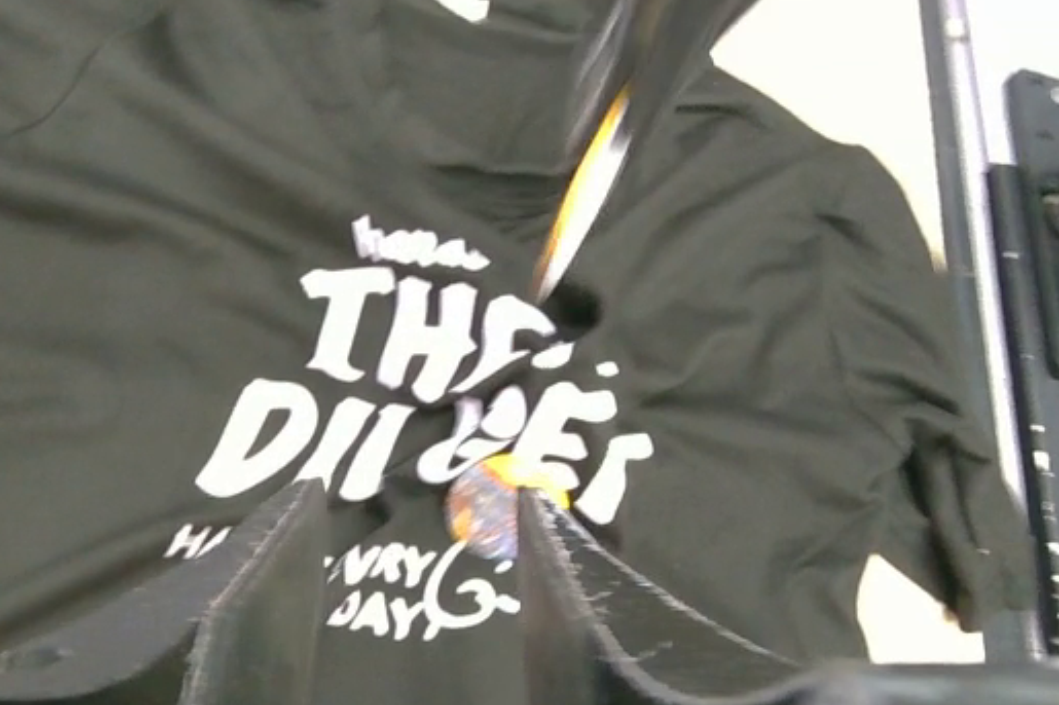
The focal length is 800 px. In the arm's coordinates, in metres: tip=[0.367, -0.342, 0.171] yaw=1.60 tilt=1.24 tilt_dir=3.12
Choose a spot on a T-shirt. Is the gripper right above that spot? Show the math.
T-shirt: pixel (218, 270)
Spot straight below the gripper: (363, 599)
Gap right in the image ≈ -0.063 m
Gap up in the image ≈ 0.122 m
Image right, in the arm's axes = (cos(yaw), sin(yaw)) = (cos(1.60), sin(1.60)) = (-0.029, 1.000)
Image up, in the arm's axes = (-sin(yaw), cos(yaw)) = (-1.000, -0.029)
Move = gap right × image right + gap up × image up = -0.063 × (-0.029, 1.000) + 0.122 × (-1.000, -0.029) = (-0.120, -0.067) m
Target = tip + move = (0.367, -0.342) + (-0.120, -0.067) = (0.247, -0.409) m
Length of the move = √((-0.120)² + (-0.067)²) = 0.137 m
Lined up (within 0.02 m)? 0.137 ≥ 0.02, so no
